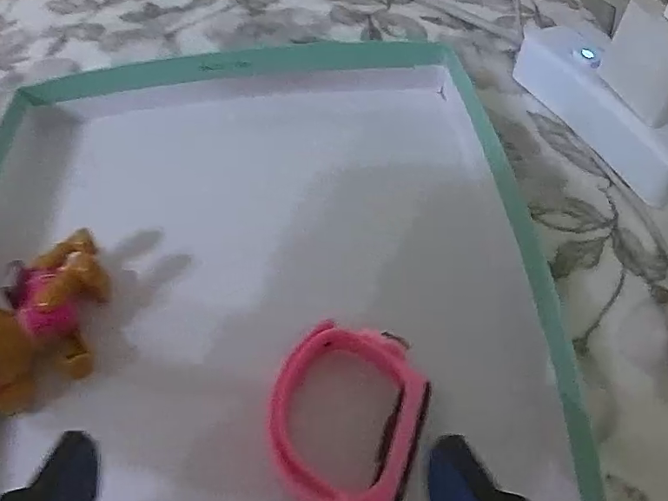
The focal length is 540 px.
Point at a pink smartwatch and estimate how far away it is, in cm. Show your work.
Position in the image: (386, 351)
Edge pixels: (270, 403), (417, 440)
Span in pixels = √((417 - 270)² + (440 - 403)²) = 152 px
Physical span ≈ 4.7 cm
Distance from the camera = focal length · physical span / span in pixels = 540 · 4.7 / 152 = 16.7 cm
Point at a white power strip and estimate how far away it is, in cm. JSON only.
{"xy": [559, 61], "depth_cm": 23.1}
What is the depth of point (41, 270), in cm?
19.4
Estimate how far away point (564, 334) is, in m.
0.156
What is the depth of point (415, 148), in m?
0.238
